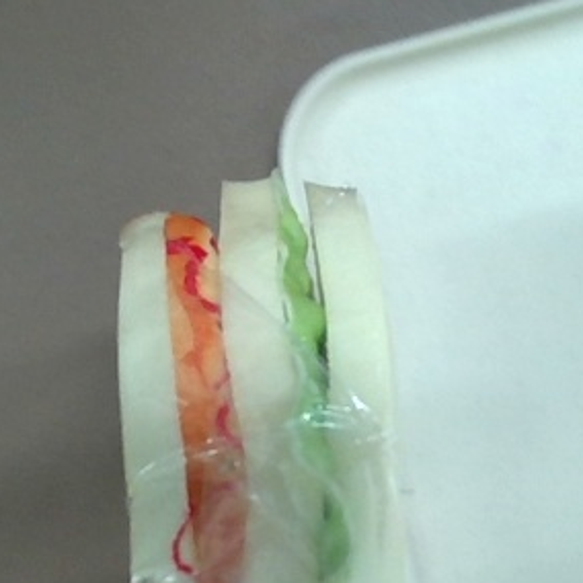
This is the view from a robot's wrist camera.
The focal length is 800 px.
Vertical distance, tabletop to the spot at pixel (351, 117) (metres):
0.00
